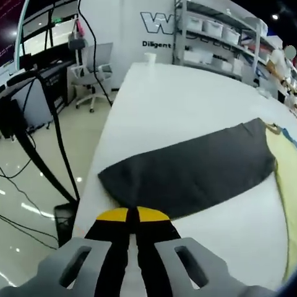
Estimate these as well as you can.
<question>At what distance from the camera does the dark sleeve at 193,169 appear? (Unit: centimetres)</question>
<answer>15.7 centimetres.</answer>
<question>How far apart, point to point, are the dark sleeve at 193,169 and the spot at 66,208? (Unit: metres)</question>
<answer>0.962 metres.</answer>
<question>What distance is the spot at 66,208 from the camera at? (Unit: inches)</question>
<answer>29.2 inches.</answer>
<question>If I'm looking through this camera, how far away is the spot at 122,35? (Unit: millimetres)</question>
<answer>1619 millimetres.</answer>
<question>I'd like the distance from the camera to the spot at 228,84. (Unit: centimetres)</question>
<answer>58.6 centimetres.</answer>
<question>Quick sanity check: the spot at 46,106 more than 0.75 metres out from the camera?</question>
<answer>Yes.</answer>
